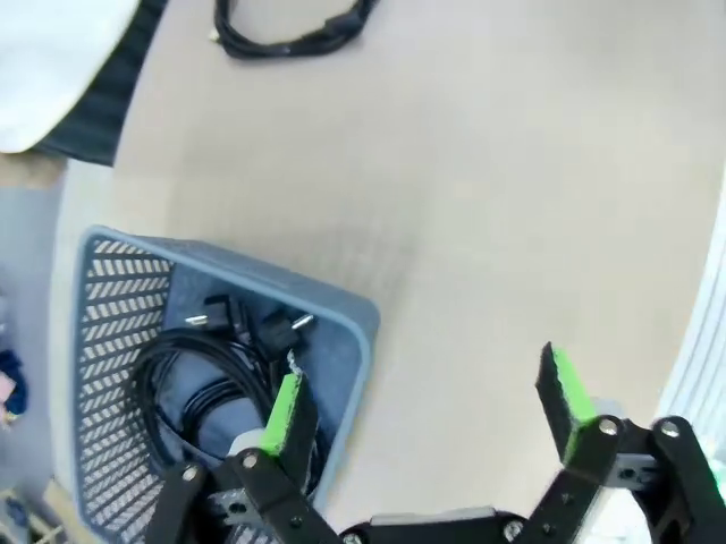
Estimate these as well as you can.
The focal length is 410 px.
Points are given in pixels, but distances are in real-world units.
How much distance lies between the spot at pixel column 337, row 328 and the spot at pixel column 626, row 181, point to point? 28 centimetres
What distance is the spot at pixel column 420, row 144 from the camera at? 32 centimetres
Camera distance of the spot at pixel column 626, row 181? 30 centimetres
